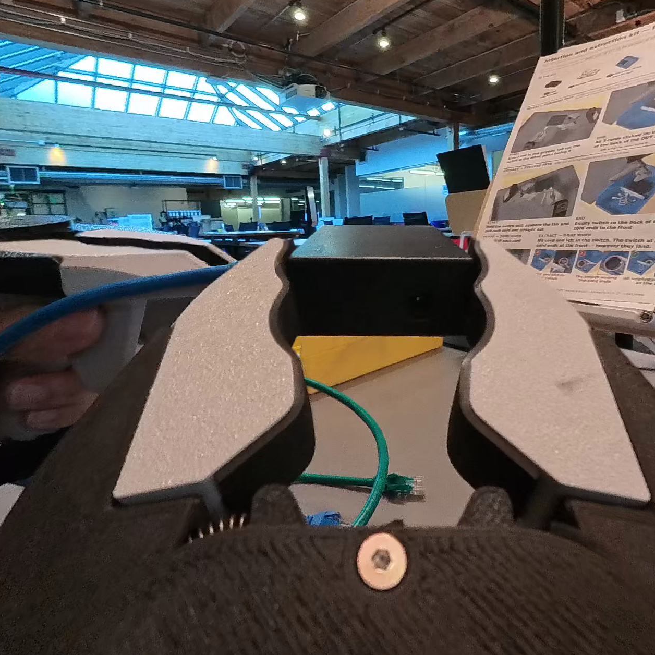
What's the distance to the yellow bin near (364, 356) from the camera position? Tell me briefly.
56.9 centimeters.
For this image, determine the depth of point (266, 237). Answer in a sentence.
It's about 468.1 centimeters away.
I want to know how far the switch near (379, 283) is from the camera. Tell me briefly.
About 11.8 centimeters.
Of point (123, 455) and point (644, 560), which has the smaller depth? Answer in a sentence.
Point (644, 560) is nearer.
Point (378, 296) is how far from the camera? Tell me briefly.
12.0 centimeters, roughly.
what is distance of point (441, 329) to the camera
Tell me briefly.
Around 12.2 centimeters.
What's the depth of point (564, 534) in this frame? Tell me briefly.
6.1 centimeters.
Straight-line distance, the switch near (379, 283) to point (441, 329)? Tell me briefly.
~2.3 centimeters
